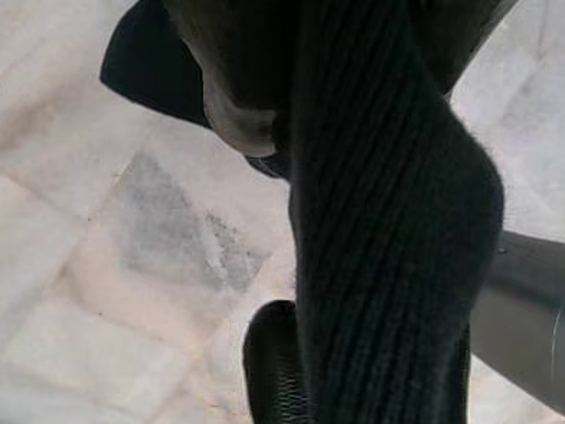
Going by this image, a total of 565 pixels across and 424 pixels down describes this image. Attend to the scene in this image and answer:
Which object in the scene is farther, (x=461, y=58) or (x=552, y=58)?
(x=552, y=58)

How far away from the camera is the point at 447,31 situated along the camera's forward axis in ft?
0.212

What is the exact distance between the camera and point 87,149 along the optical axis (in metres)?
0.758

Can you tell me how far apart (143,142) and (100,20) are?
16.1 cm

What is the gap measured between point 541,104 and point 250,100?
2.746 ft

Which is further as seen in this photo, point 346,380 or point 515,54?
point 515,54

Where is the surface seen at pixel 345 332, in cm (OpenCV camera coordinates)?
(0.6, 1.2, 5.7)

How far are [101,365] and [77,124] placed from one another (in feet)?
1.202

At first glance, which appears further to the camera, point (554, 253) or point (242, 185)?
point (242, 185)

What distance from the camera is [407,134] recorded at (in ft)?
0.179

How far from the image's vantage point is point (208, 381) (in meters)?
0.896

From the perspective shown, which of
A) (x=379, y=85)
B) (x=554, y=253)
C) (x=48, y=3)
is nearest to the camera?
(x=379, y=85)

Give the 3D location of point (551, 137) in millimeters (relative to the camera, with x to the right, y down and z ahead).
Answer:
(386, -107, 828)

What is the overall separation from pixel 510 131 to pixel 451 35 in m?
0.816

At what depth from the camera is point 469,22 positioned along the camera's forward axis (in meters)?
0.065

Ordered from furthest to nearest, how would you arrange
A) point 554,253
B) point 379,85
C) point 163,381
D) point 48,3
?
1. point 163,381
2. point 48,3
3. point 554,253
4. point 379,85

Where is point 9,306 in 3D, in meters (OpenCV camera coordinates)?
(-0.393, 0.136, 0.823)

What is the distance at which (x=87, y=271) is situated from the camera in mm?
815

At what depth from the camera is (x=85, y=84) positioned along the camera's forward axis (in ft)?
2.399

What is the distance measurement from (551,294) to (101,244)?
63.4 centimetres

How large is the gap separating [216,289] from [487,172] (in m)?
0.801

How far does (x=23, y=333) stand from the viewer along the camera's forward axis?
0.840 m

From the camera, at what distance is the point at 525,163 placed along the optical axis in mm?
835
